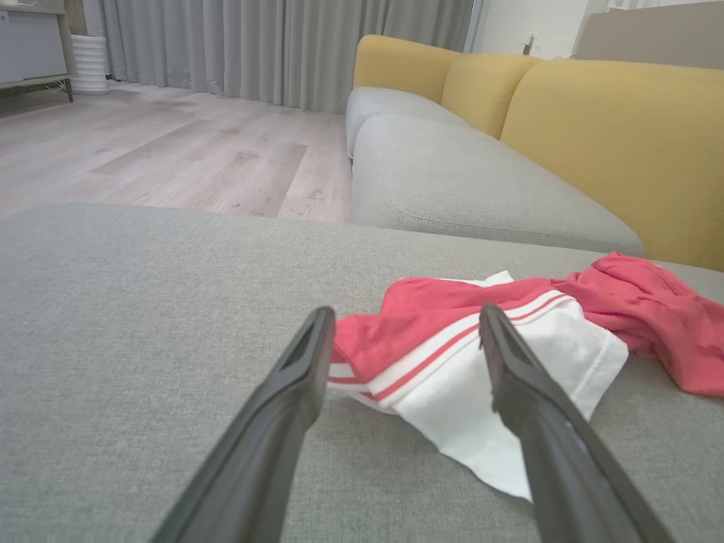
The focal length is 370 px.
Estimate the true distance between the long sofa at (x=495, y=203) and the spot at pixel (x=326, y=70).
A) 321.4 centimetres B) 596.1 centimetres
A
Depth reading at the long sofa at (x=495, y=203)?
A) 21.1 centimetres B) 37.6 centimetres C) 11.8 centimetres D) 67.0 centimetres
D
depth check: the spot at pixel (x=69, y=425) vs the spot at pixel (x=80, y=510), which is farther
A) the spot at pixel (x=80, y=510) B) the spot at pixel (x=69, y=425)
B
